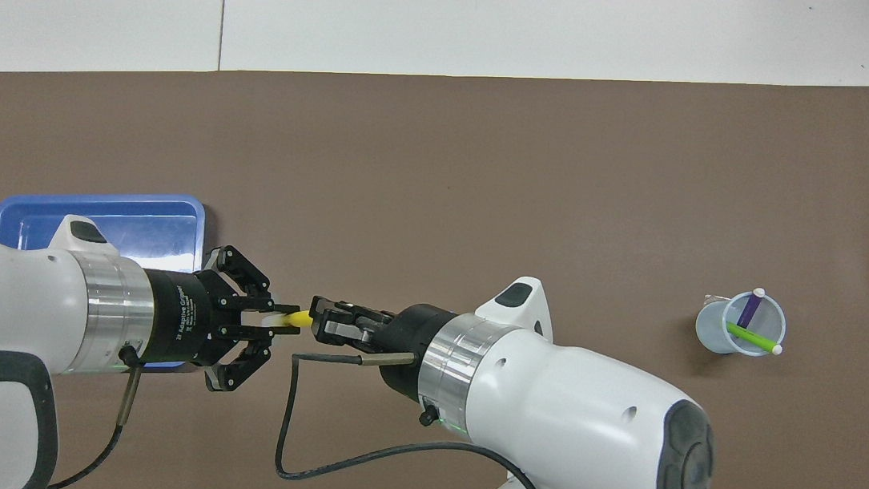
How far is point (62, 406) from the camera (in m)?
0.836
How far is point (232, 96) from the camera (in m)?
0.925
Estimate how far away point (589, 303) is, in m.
0.884
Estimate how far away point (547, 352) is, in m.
0.348
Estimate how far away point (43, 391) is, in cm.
33.3
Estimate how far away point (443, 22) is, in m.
0.947
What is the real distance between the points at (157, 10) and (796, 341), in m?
1.199
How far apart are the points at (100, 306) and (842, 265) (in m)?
1.019
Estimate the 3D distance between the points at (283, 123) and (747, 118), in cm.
78.6
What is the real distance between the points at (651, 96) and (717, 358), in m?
0.450
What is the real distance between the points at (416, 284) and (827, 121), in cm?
74.9
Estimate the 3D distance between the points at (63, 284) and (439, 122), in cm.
67.8
